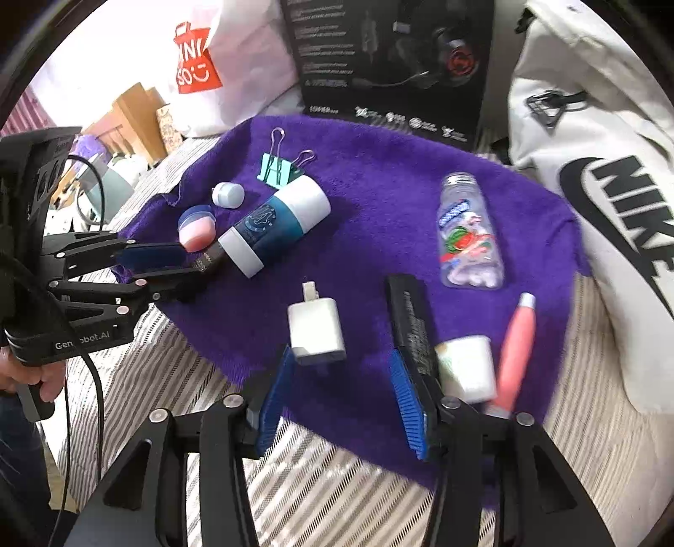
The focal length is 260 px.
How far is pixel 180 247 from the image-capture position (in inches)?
6.79

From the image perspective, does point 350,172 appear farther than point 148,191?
No

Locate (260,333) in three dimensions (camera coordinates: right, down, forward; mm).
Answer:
(-51, 29, 152)

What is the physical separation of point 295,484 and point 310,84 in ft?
1.185

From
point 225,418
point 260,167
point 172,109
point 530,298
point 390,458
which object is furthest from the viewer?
point 172,109

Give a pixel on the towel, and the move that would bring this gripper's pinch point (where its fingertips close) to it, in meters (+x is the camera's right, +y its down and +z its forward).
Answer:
(379, 177), offset (0.029, -0.127, 0.070)

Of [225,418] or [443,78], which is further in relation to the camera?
[443,78]

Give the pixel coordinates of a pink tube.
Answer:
[516,349]

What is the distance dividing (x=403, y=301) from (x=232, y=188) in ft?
0.541

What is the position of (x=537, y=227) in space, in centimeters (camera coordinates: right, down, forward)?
(14.2, -4.3, 14.7)

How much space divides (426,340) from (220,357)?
0.122 meters

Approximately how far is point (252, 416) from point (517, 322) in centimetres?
14.3

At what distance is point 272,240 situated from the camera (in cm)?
15.5

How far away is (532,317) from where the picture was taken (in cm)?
12.3

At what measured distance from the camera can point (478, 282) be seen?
0.142m

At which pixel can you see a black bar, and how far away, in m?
(413, 324), 0.133 m

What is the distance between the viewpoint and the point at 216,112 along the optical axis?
9.42 inches

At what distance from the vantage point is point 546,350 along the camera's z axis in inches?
4.03

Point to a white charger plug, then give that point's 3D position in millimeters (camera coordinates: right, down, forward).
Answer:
(316, 330), at (-13, 22, 124)

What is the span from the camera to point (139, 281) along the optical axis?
118 millimetres

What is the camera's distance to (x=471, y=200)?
5.38 inches
